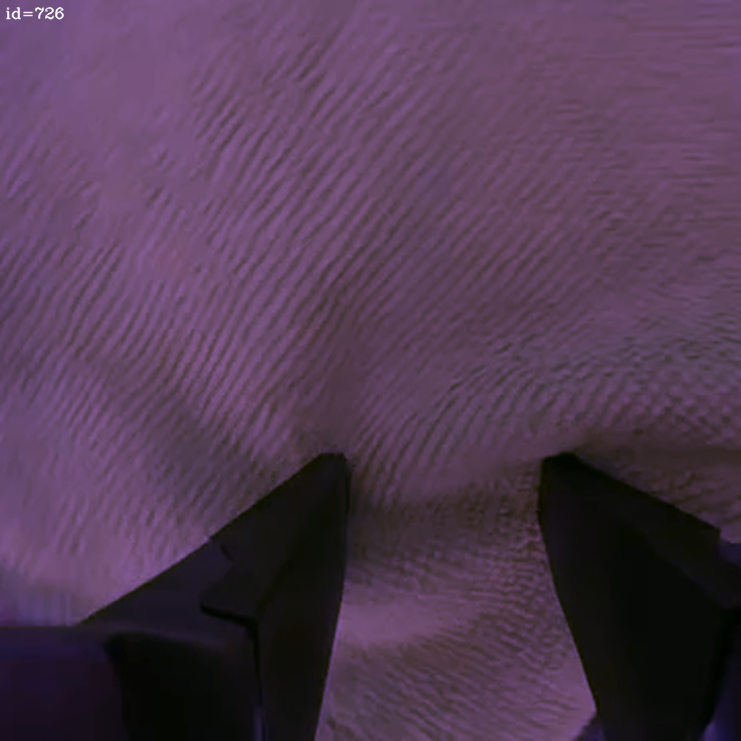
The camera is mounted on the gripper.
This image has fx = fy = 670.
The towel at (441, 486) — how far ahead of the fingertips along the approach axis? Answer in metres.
0.007 m

